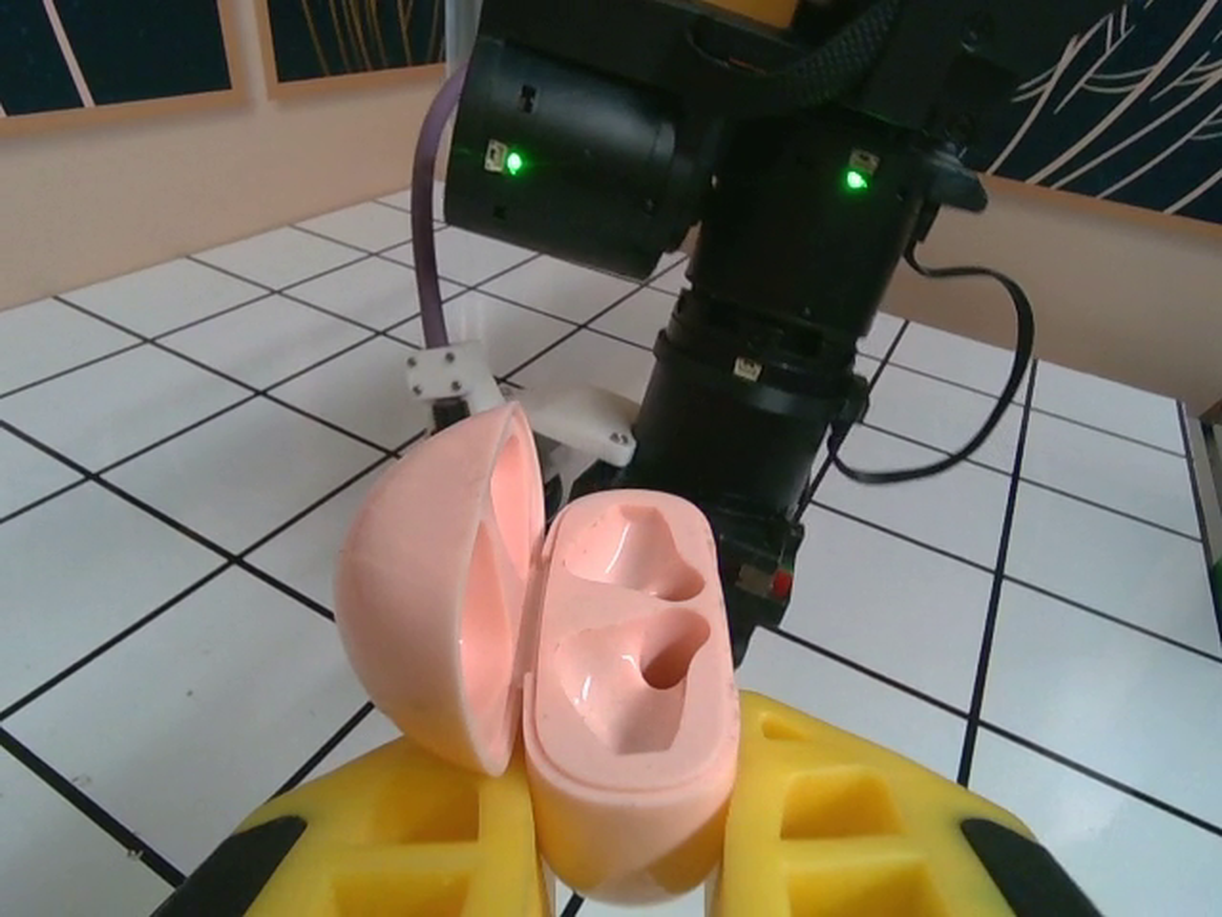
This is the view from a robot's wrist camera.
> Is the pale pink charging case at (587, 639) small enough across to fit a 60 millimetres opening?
yep
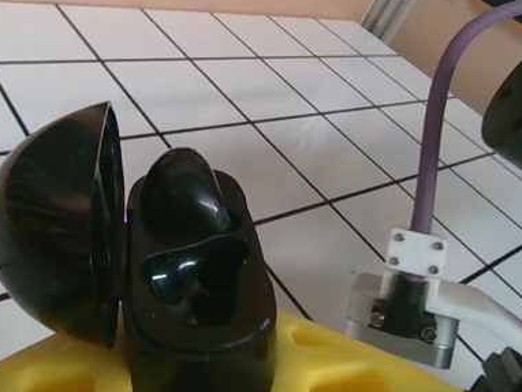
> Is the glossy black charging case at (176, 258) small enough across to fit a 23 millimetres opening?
nope
